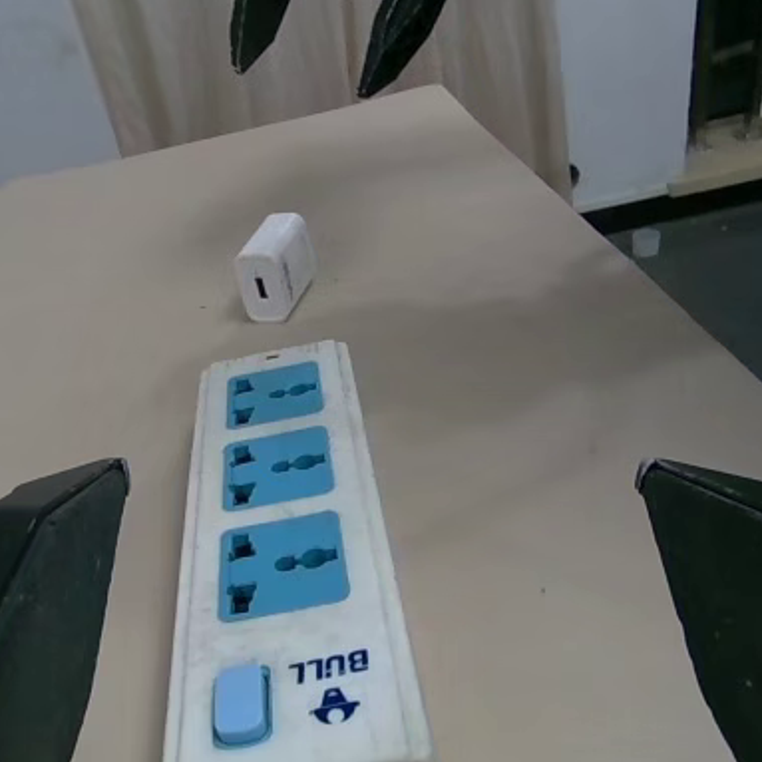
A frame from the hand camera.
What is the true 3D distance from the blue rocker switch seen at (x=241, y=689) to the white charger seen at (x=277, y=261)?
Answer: About 228 millimeters
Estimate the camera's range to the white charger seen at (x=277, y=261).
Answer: About 352 millimeters
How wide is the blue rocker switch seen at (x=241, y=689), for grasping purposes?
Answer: About 12 millimeters
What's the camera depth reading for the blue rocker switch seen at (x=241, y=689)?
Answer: About 162 millimeters
